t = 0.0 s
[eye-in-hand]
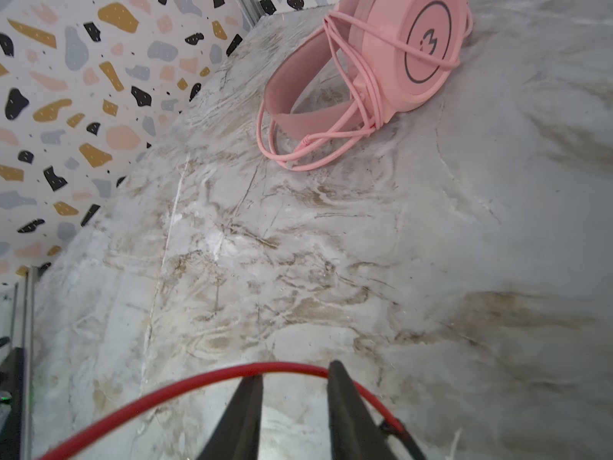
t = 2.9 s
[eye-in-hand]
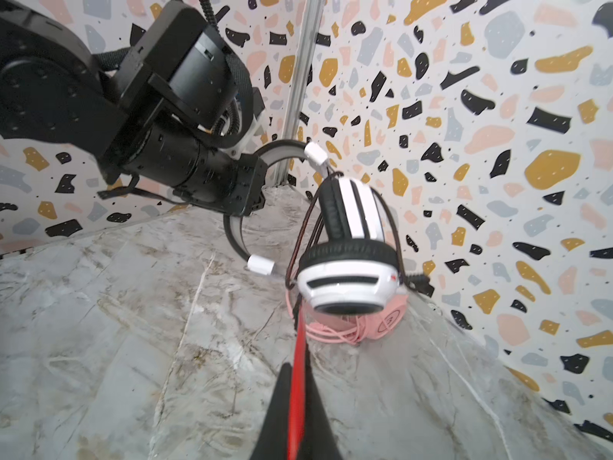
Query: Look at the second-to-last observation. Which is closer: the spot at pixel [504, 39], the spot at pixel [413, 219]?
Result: spot at pixel [413, 219]
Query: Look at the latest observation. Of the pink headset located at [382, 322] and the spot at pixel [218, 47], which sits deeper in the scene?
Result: pink headset located at [382, 322]
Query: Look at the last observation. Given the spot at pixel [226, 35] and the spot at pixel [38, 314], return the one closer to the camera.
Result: spot at pixel [38, 314]
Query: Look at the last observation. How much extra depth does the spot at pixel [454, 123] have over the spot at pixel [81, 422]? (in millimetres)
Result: 211
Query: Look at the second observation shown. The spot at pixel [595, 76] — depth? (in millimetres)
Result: 383
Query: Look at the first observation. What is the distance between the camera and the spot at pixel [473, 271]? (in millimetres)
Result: 174
